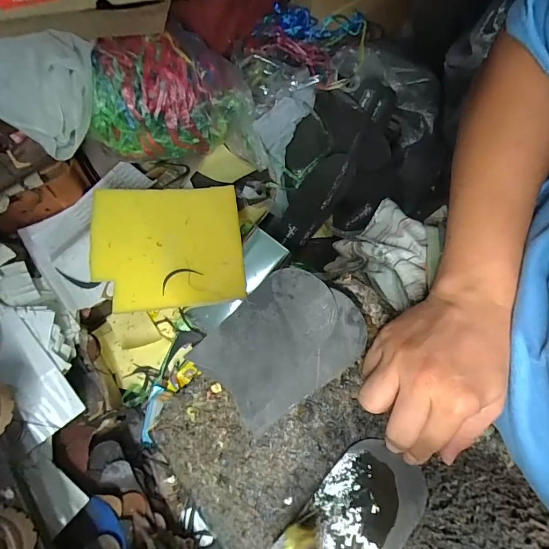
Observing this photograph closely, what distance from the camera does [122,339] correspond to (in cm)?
80.7

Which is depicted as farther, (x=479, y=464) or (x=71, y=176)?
(x=71, y=176)

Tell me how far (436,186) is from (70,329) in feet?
2.91

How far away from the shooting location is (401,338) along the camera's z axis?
275 millimetres

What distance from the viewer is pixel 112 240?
0.68 m

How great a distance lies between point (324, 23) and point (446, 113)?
1.026ft

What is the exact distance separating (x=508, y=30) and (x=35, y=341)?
744mm

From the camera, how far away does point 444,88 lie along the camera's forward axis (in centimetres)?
75.5

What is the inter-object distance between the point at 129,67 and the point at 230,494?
631 millimetres

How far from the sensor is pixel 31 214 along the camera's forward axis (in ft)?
2.43

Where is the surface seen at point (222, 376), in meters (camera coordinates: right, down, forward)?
(-0.045, 0.089, 0.319)

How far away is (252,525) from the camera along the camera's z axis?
12.57 inches

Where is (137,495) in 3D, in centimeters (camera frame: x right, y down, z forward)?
(-24.8, 40.1, 66.9)

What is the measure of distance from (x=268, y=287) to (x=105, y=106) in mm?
476

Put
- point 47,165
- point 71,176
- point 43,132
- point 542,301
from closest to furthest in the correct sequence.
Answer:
1. point 542,301
2. point 43,132
3. point 47,165
4. point 71,176

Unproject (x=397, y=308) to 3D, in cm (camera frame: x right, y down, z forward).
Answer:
(11.3, 3.1, 33.8)

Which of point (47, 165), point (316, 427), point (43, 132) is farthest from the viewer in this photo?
point (47, 165)

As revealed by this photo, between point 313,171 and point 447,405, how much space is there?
635 mm

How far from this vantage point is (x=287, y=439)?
32.6 centimetres

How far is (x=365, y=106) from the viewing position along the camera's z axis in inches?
32.42

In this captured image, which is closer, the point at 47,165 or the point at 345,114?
the point at 47,165

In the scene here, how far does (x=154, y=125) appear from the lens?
64.5 centimetres
